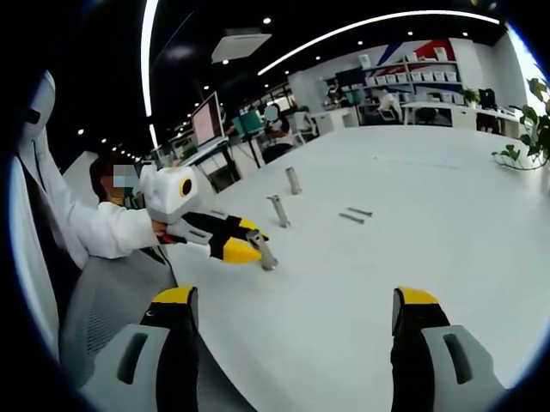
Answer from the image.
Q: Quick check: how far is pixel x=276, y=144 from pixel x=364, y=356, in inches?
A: The distance of pixel x=276, y=144 from pixel x=364, y=356 is about 105.2 inches.
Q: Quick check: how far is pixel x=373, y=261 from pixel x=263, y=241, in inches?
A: The distance of pixel x=373, y=261 from pixel x=263, y=241 is about 5.8 inches.
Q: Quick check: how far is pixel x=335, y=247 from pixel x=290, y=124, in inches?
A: The distance of pixel x=335, y=247 from pixel x=290, y=124 is about 112.4 inches.
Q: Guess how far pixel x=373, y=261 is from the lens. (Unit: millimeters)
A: Pixel x=373, y=261 sits 207 millimeters from the camera.
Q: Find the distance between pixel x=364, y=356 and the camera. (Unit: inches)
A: From the viewpoint of this photo, pixel x=364, y=356 is 4.5 inches away.
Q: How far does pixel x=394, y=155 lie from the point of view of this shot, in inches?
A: From the viewpoint of this photo, pixel x=394, y=155 is 18.3 inches away.
